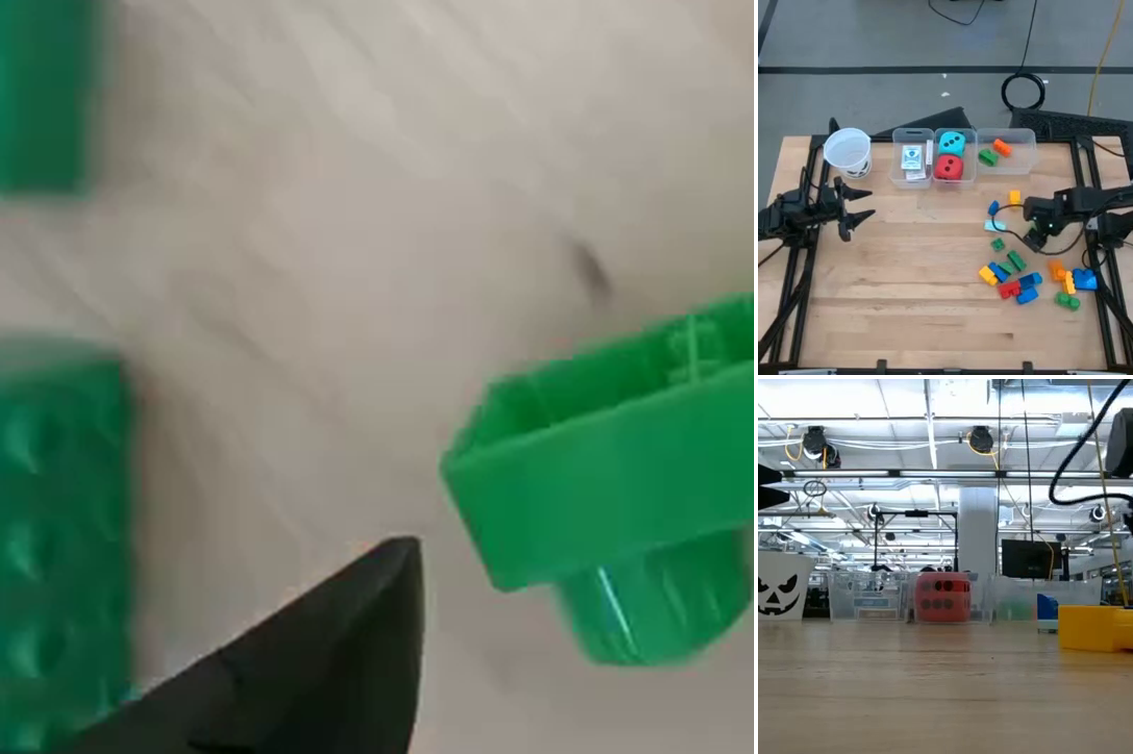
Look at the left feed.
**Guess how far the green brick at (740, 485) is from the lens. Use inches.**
~3.9 in

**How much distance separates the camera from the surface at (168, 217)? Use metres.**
~0.154 m

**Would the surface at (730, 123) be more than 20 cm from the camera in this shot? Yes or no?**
no

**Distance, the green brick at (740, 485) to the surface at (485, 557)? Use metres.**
~0.031 m

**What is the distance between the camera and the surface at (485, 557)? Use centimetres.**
~10.9 cm

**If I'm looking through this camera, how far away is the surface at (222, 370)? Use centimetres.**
~15.9 cm

